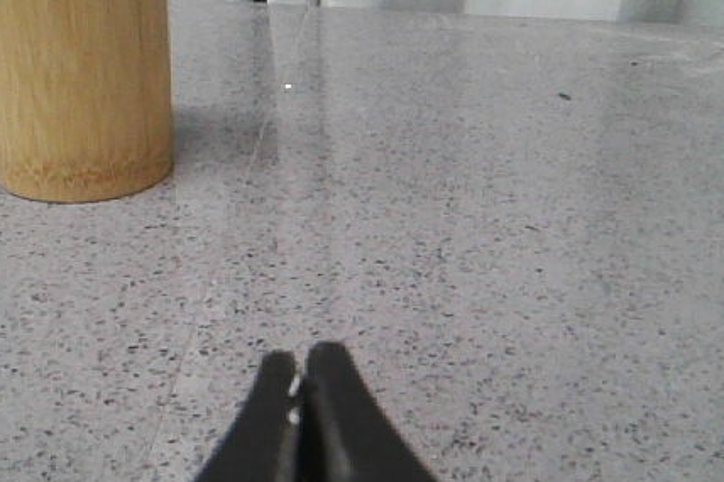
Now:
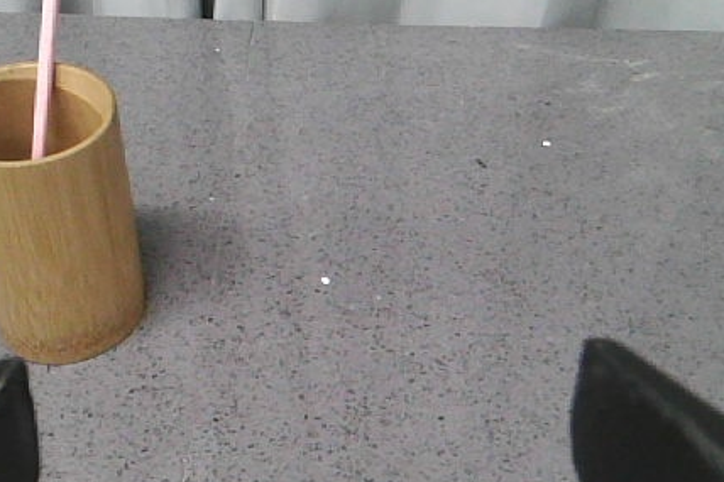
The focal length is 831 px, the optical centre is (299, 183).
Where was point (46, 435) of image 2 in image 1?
[36, 254]
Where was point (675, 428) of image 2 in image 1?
on the gripper
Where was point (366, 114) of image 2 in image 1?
[430, 61]
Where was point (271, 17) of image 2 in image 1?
[326, 3]
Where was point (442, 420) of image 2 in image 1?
[540, 271]
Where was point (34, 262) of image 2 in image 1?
[46, 26]
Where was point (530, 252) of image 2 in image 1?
[632, 157]
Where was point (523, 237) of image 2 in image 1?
[622, 145]
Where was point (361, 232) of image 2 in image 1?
[428, 134]
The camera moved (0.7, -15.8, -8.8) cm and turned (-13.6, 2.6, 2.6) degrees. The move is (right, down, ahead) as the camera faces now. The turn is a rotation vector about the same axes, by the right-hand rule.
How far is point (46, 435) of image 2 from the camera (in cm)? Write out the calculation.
Match in image 1: (36, 254)
Lens distortion: small
Without the rotation = (36, 254) rotated by (13.6, -2.6, -2.6) degrees = (-9, 68)
Parallax in y = 68 - 435 = -367 px
Pixels from centre = 68 - 183 = -115 px
Depth = (focal length * move down - pixels from centre * move ahead) / parallax = (831 * (-15.8) - (-115) * (-8.8)) / (-367) = (-13129.8 - 1012) / (-367) = -14141.8 / (-367) = 38.5 cm
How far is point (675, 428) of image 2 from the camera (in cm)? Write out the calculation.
Match in image 1: it moves with the camera, so can't triangulate
Depth: about 8.8 cm
